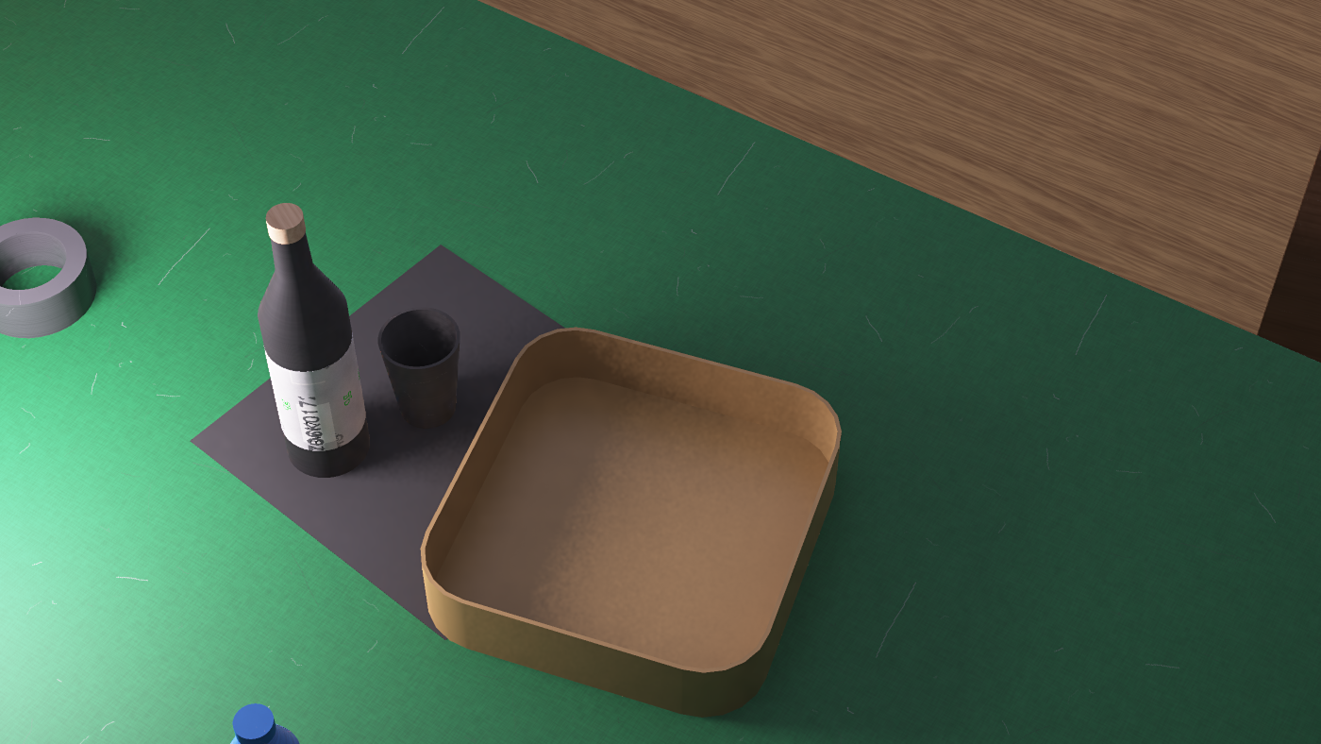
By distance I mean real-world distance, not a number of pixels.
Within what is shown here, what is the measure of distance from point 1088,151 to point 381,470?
5.086ft

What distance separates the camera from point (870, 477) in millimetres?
1912

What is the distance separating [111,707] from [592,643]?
408mm

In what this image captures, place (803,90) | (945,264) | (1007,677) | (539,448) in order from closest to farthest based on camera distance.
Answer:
1. (1007,677)
2. (539,448)
3. (945,264)
4. (803,90)

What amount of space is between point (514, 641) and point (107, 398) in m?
0.491

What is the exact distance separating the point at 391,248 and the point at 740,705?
2.037ft

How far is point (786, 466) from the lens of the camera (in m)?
1.915

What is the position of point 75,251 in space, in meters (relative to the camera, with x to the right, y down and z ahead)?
(-0.561, -0.116, 2.023)

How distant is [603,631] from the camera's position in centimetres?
180.2

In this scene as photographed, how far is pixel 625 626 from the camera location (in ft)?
5.921

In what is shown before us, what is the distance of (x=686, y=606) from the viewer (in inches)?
71.57

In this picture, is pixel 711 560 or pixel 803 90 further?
pixel 803 90

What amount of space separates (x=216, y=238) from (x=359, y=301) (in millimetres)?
173

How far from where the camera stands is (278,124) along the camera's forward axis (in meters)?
2.206

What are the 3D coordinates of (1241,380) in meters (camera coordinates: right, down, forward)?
(0.548, 0.008, 1.986)

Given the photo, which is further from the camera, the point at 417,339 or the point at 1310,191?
the point at 1310,191

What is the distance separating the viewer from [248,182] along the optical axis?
2.151 metres

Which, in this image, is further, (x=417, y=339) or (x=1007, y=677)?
(x=417, y=339)

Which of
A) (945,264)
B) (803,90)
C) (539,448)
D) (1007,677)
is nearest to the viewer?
(1007,677)

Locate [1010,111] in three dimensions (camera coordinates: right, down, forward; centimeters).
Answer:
(52.6, -39.1, 317.1)

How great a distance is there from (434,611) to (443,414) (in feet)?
0.731

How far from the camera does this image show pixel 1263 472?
191.7cm

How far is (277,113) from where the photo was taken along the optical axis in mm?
2216
